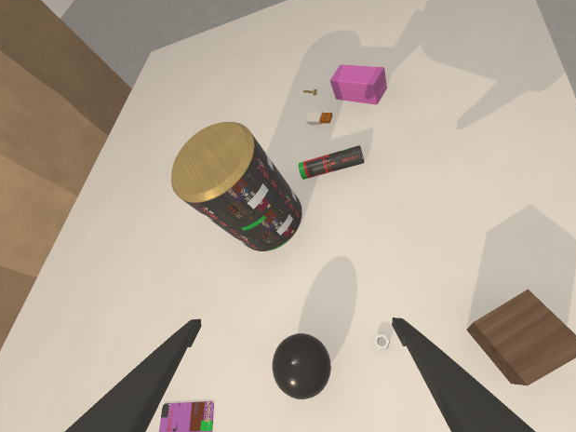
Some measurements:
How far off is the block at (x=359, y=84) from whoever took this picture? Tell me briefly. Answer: 0.310 m from the camera.
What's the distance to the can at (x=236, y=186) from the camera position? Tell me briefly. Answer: The can at (x=236, y=186) sits about 0.204 m away.
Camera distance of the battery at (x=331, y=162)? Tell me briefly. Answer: The battery at (x=331, y=162) sits about 0.291 m away.
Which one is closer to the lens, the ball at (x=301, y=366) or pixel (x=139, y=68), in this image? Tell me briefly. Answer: The ball at (x=301, y=366) is closest.
